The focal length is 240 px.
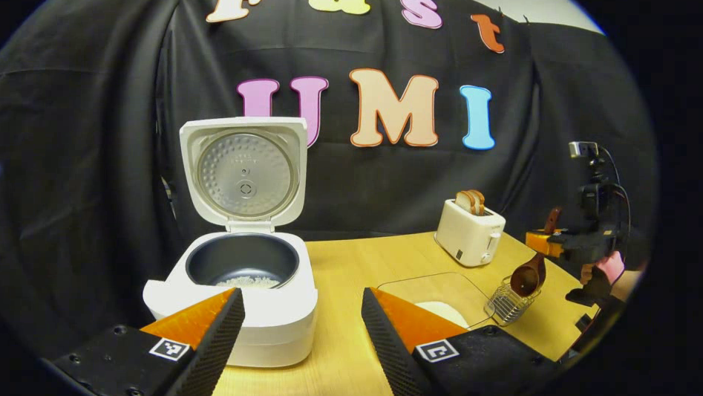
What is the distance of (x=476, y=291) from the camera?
49.1cm

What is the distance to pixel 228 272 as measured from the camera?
1.365ft

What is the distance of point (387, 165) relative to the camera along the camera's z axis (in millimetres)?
808

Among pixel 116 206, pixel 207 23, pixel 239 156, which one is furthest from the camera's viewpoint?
pixel 207 23

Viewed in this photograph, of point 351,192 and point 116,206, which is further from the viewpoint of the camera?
point 351,192

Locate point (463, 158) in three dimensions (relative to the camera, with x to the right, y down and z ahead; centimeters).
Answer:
(44.0, -16.4, 83.7)

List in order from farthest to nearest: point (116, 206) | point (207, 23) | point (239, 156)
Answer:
point (207, 23) → point (116, 206) → point (239, 156)

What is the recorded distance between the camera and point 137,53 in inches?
13.79

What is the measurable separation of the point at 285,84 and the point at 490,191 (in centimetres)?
88.4

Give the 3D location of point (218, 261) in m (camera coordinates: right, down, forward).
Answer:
(-0.253, 0.146, 0.395)

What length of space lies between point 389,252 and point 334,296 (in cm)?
26.9

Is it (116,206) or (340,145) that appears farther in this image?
(340,145)

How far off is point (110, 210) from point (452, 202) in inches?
39.94

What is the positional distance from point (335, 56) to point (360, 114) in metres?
0.233

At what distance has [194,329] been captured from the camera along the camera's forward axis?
0.074 m

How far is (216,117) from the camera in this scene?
2.102 feet

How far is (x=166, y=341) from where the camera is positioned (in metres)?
0.054

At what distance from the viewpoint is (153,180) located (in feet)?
1.782

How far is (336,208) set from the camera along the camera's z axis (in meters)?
0.839

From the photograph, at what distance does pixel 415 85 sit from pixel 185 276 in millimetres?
857

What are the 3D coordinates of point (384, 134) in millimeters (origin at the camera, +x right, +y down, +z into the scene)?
(114, -238, 760)

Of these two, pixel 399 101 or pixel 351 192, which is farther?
pixel 351 192

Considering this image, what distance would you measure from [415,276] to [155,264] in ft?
2.606
